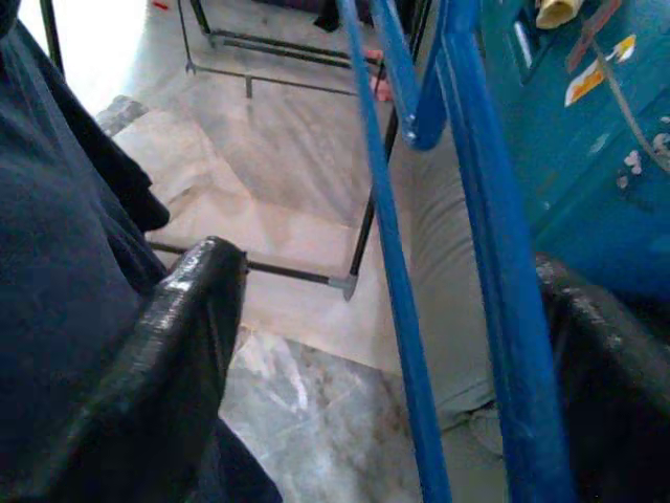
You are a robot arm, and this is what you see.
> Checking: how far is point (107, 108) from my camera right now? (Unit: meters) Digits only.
1.075
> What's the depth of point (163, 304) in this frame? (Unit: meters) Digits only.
0.067
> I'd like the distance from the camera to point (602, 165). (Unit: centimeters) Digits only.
31.4
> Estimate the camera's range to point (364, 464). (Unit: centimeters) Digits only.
68.4
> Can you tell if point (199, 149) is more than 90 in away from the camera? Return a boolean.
false
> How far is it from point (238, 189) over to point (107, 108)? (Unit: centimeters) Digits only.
43.1
